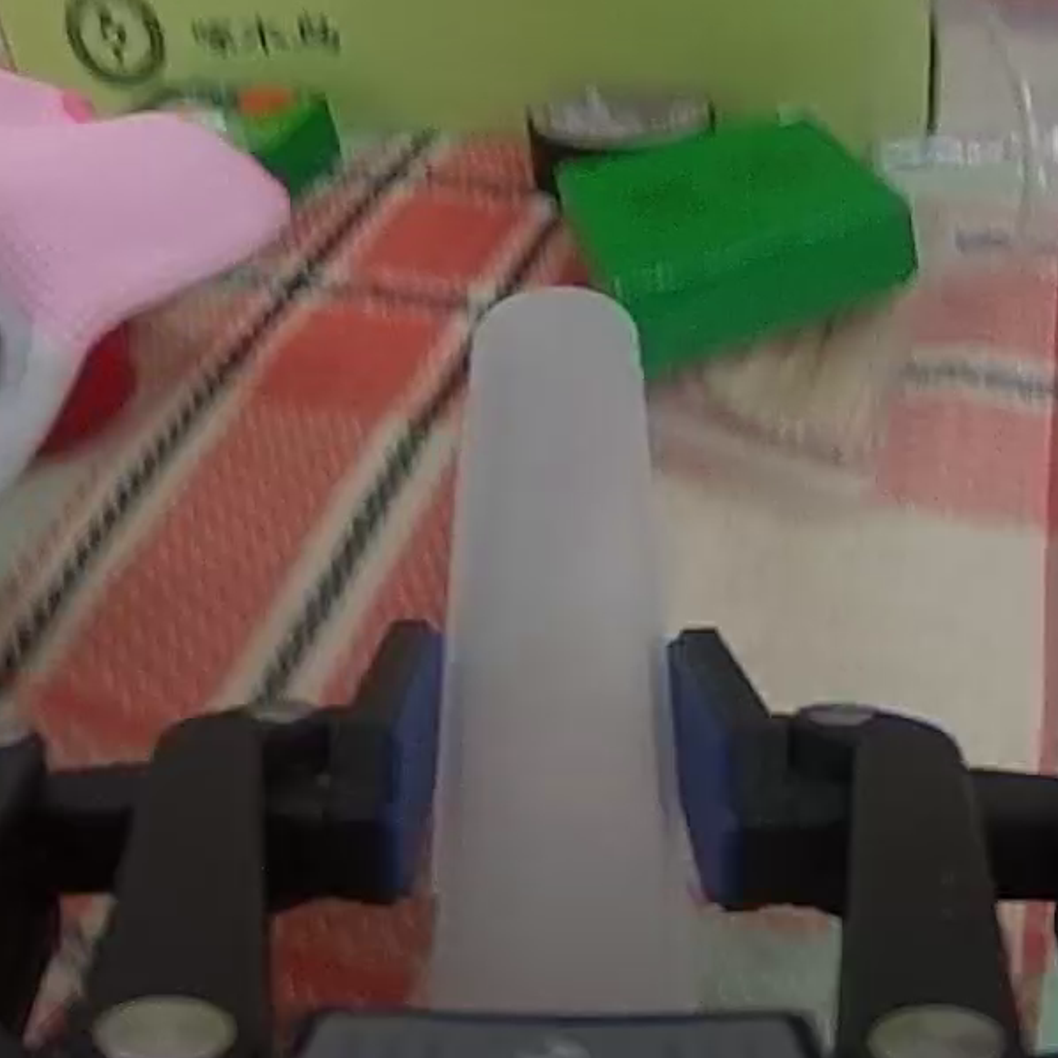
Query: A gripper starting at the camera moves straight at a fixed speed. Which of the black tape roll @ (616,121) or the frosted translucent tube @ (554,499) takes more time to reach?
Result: the black tape roll
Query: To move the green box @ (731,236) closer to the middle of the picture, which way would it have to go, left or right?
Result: left
